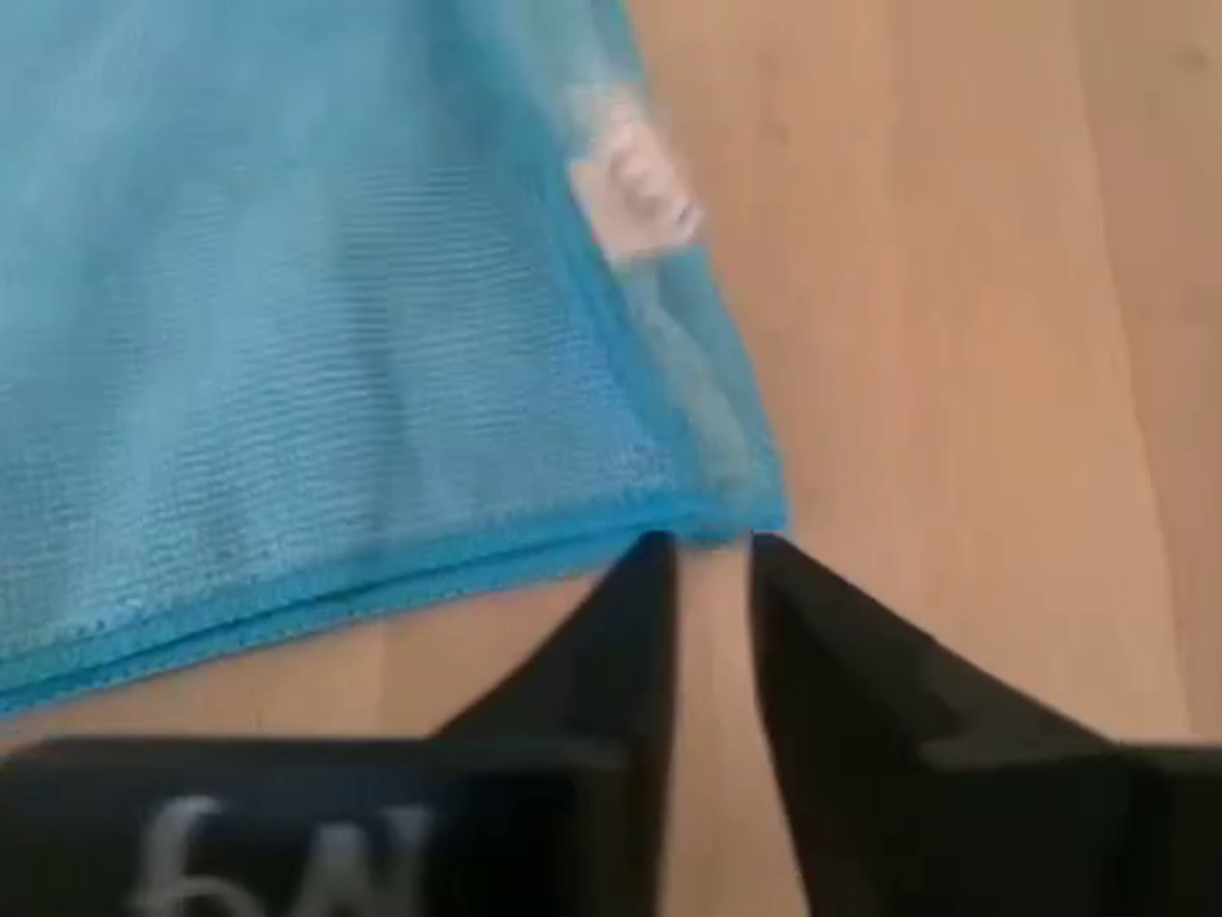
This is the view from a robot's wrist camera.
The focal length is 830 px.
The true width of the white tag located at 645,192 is 2cm.
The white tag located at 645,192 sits 17cm from the camera.
